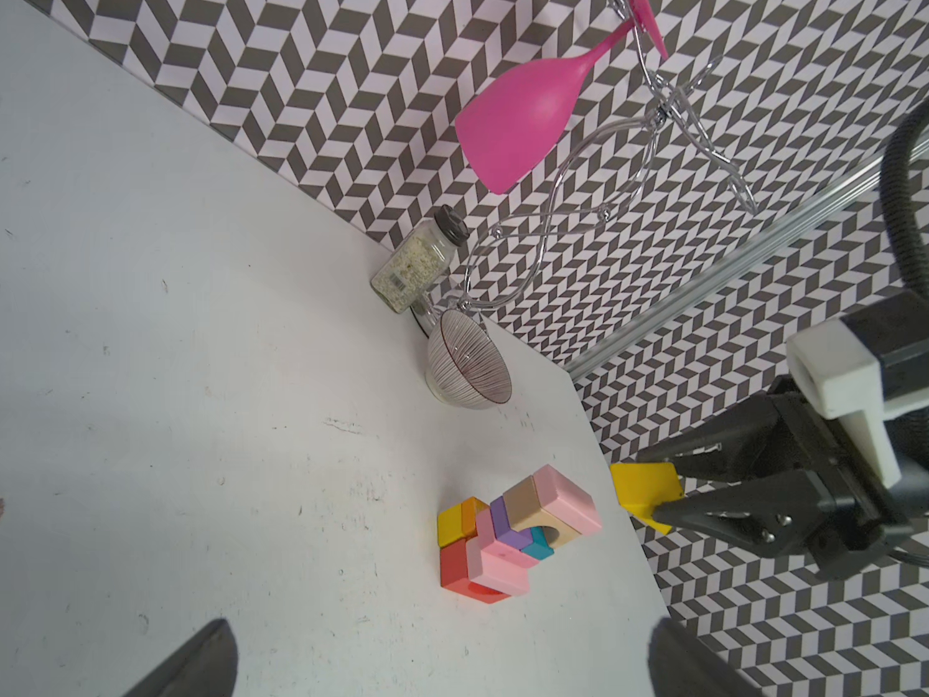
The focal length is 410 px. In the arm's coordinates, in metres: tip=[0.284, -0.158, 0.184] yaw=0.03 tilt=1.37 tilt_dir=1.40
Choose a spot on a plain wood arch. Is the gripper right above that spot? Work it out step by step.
Plain wood arch: at (524, 501)
Going straight down, the gripper lands: below the picture
Gap right in the picture ~ 0.162 m
Gap up in the picture ~ 0.148 m
Picture right, in the arm's axes = (cos(yaw), sin(yaw)) = (cos(0.03), sin(0.03)) = (1.000, 0.030)
Picture up, in the arm's axes = (-sin(yaw), cos(yaw)) = (-0.030, 1.000)
Move = gap right * picture right + gap up * picture up = 0.162 * (1.000, 0.030) + 0.148 * (-0.030, 1.000) = (0.158, 0.153) m
Goal = tip + move = (0.284, -0.158) + (0.158, 0.153) = (0.442, -0.005) m
Length of the move = sqrt(0.158**2 + 0.153**2) = 0.220 m
Lined up (within 0.02 m)? 0.220 >= 0.02, so no
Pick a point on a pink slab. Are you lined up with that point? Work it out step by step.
Pink slab: at (567, 504)
Going straight down, the gripper lands: below the picture
Gap right in the picture ~ 0.175 m
Gap up in the picture ~ 0.140 m
Picture right, in the arm's axes = (cos(yaw), sin(yaw)) = (cos(0.03), sin(0.03)) = (1.000, 0.030)
Picture up, in the arm's axes = (-sin(yaw), cos(yaw)) = (-0.030, 1.000)
Move = gap right * picture right + gap up * picture up = 0.175 * (1.000, 0.030) + 0.140 * (-0.030, 1.000) = (0.171, 0.145) m
Goal = tip + move = (0.284, -0.158) + (0.171, 0.145) = (0.455, -0.013) m
Length of the move = sqrt(0.171**2 + 0.145**2) = 0.224 m
Lined up (within 0.02 m)? 0.224 >= 0.02, so no
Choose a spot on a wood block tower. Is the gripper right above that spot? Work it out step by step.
Wood block tower: at (509, 536)
Going straight down, the gripper lands: below the picture
Gap right in the picture ~ 0.170 m
Gap up in the picture ~ 0.135 m
Picture right, in the arm's axes = (cos(yaw), sin(yaw)) = (cos(0.03), sin(0.03)) = (1.000, 0.030)
Picture up, in the arm's axes = (-sin(yaw), cos(yaw)) = (-0.030, 1.000)
Move = gap right * picture right + gap up * picture up = 0.170 * (1.000, 0.030) + 0.135 * (-0.030, 1.000) = (0.166, 0.140) m
Goal = tip + move = (0.284, -0.158) + (0.166, 0.140) = (0.450, -0.018) m
Length of the move = sqrt(0.166**2 + 0.140**2) = 0.217 m
Lined up (within 0.02 m)? 0.217 >= 0.02, so no
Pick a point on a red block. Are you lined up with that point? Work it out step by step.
Red block: at (455, 566)
Going straight down, the gripper lands: below the picture
Gap right in the picture ~ 0.163 m
Gap up in the picture ~ 0.129 m
Picture right, in the arm's axes = (cos(yaw), sin(yaw)) = (cos(0.03), sin(0.03)) = (1.000, 0.030)
Picture up, in the arm's axes = (-sin(yaw), cos(yaw)) = (-0.030, 1.000)
Move = gap right * picture right + gap up * picture up = 0.163 * (1.000, 0.030) + 0.129 * (-0.030, 1.000) = (0.159, 0.134) m
Goal = tip + move = (0.284, -0.158) + (0.159, 0.134) = (0.443, -0.024) m
Length of the move = sqrt(0.159**2 + 0.134**2) = 0.208 m
Lined up (within 0.02 m)? 0.208 >= 0.02, so no
